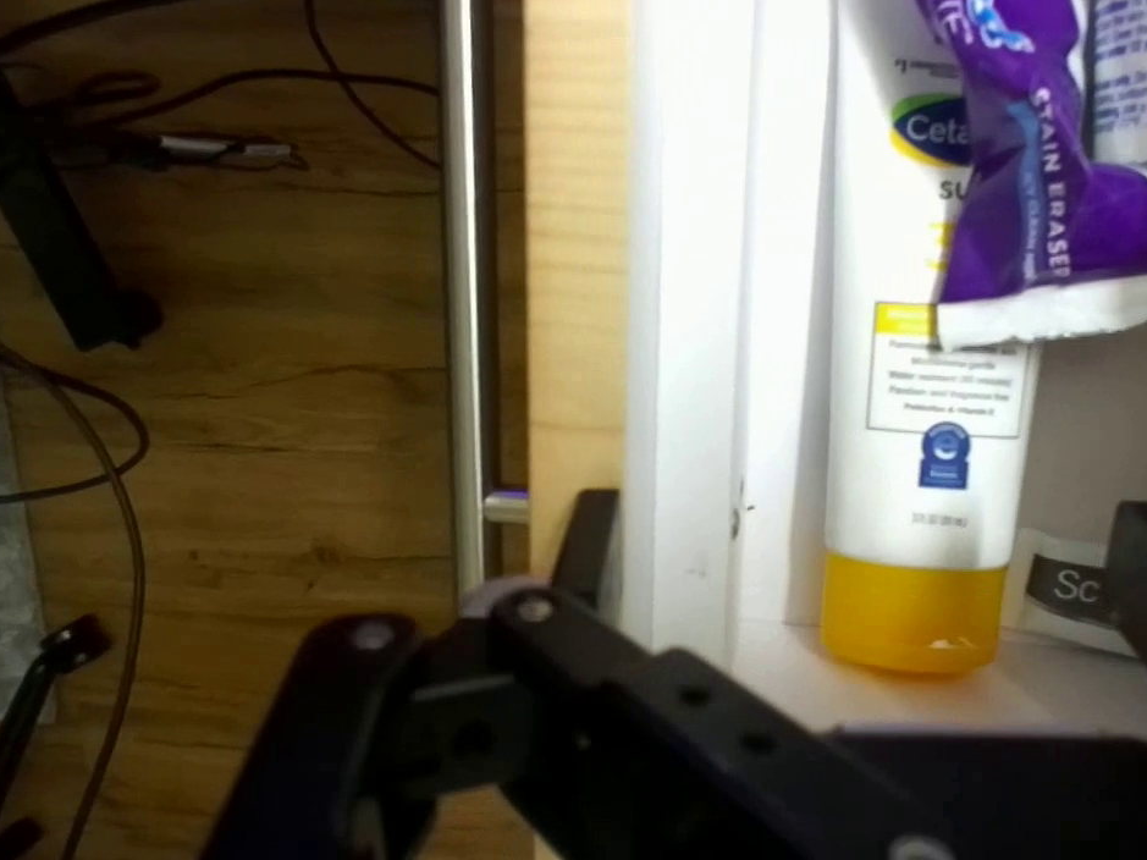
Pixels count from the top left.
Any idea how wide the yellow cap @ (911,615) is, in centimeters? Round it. 3 centimeters
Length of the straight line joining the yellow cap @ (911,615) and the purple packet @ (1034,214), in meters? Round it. 0.09 meters
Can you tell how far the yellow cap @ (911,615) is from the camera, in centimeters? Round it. 21 centimeters
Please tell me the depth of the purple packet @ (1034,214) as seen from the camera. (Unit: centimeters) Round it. 17 centimeters
